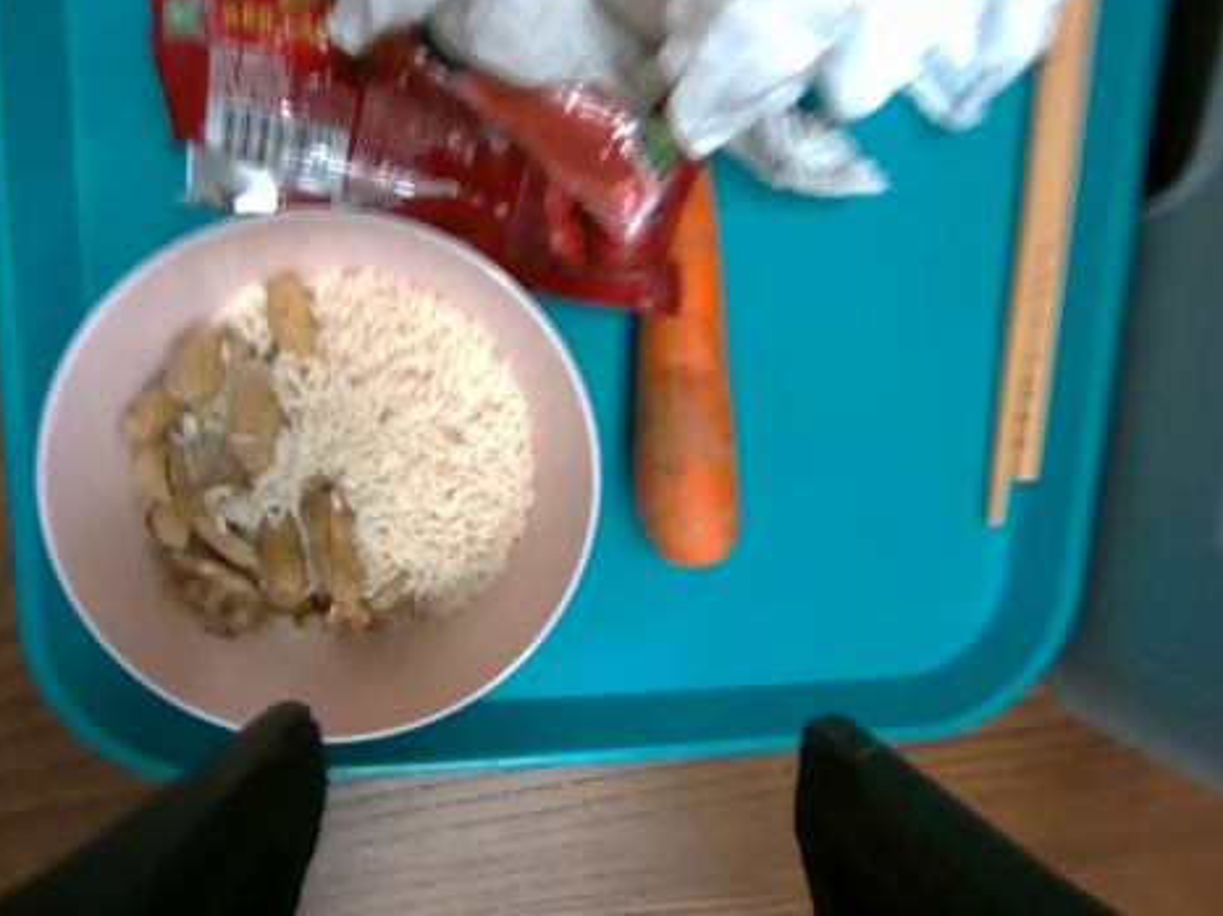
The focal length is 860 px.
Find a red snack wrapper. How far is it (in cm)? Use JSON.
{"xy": [394, 132], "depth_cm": 20.0}
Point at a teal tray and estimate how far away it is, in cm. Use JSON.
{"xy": [885, 612], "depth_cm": 27.0}
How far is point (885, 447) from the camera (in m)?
0.26
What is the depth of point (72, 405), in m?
0.18
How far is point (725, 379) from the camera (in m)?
0.22
